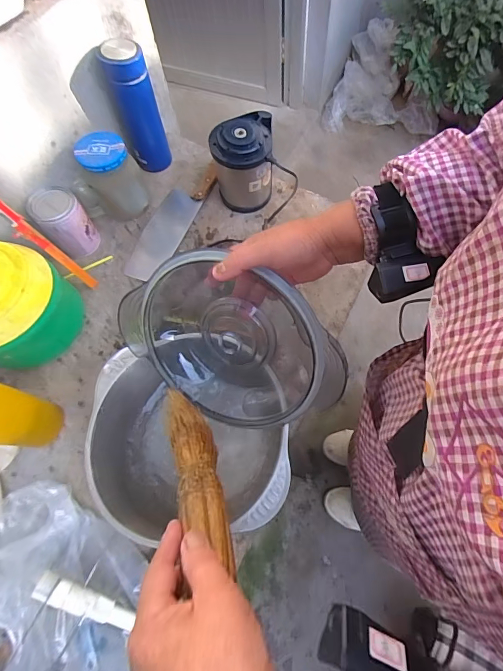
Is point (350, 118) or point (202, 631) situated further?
point (350, 118)

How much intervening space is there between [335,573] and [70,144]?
46.47 inches

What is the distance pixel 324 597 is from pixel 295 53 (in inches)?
76.53

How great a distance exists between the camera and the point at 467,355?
8.23 inches

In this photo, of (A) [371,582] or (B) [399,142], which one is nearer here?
(A) [371,582]

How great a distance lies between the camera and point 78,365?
651mm

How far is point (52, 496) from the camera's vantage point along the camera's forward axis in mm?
560

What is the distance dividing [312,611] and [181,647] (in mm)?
1017

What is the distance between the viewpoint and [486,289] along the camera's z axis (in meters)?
0.217

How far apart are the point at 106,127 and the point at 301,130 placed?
1.238 m

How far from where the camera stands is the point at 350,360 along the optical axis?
1.241m

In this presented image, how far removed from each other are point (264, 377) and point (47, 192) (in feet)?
1.456

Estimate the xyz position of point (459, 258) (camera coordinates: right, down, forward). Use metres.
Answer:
(0.145, -0.055, 0.241)

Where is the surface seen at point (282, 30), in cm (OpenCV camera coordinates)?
(12.8, -127.5, 138.0)

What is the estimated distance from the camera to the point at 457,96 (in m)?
1.076

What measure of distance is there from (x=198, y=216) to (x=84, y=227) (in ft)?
0.635

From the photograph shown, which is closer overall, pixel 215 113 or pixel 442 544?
pixel 442 544

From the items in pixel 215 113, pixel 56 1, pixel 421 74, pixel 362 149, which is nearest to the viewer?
pixel 56 1

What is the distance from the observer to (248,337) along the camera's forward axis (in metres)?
0.473

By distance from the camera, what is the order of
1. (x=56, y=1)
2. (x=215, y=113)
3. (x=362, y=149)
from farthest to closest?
1. (x=215, y=113)
2. (x=362, y=149)
3. (x=56, y=1)

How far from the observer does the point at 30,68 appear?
0.495 meters

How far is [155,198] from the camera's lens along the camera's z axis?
2.450ft

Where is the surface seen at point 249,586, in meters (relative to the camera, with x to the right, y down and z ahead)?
(0.014, 0.620, 1.129)
